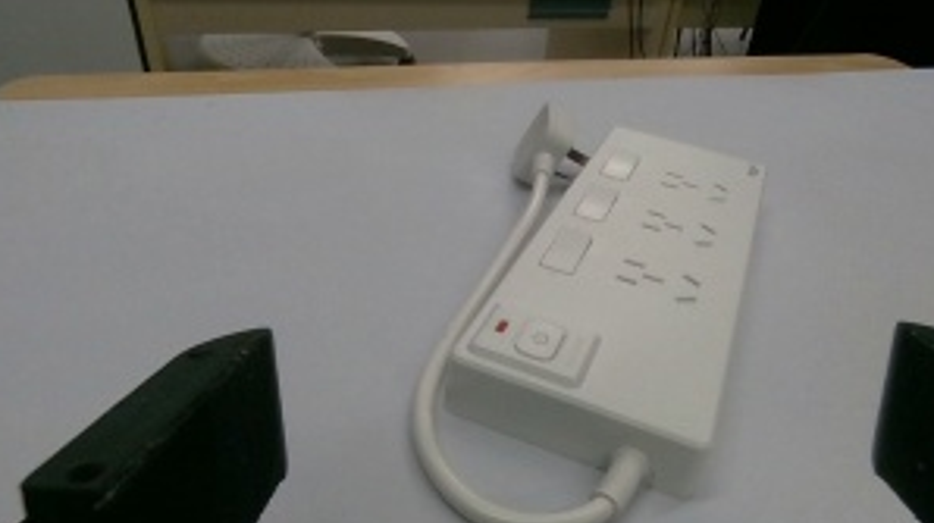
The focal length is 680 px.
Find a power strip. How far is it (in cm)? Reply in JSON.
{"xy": [590, 355], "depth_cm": 22.4}
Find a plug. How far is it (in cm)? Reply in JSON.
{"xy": [546, 139], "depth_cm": 34.1}
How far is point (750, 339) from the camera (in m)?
0.28
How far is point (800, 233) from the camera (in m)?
0.36
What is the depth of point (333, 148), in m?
0.37
